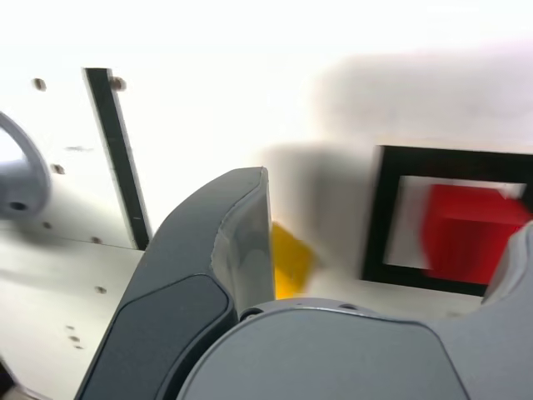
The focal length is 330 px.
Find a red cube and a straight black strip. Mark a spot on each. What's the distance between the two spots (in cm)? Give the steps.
Red cube: pixel (469, 225), depth ≈ 16.4 cm
Straight black strip: pixel (106, 102), depth ≈ 22.1 cm
Offset across the image ≈ 22.7 cm
Depth offset = 22.1 - 16.4 = 5.7 cm
Total distance = √(offset across the image² + depth offset²) = √(22.7² + 5.7²) = 23.4 cm
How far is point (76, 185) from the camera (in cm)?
26.6
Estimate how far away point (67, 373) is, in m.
0.444
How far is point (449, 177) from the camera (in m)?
0.191
